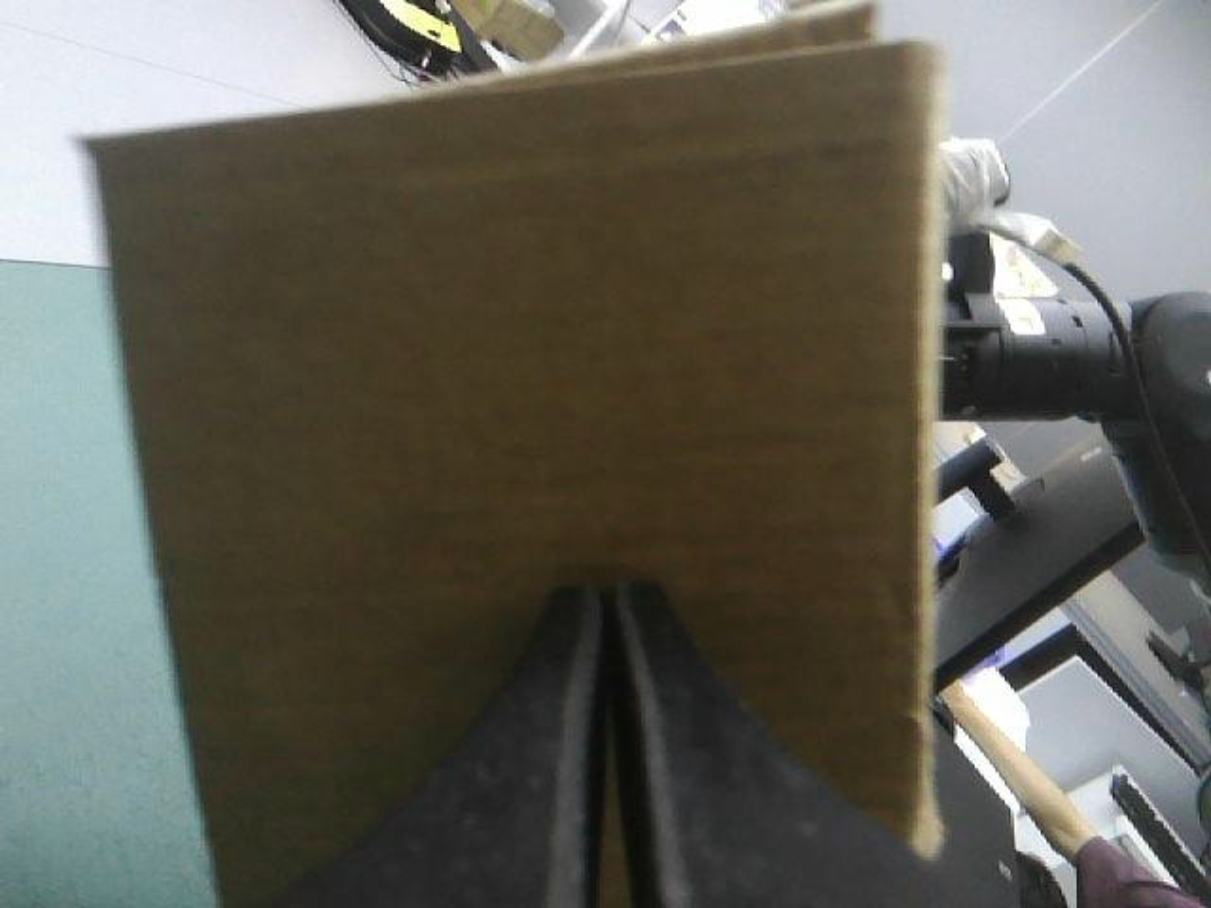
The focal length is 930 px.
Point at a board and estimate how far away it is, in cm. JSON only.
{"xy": [532, 341], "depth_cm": 11.4}
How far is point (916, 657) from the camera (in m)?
0.119
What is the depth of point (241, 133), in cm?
11.3
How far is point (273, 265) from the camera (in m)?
0.116
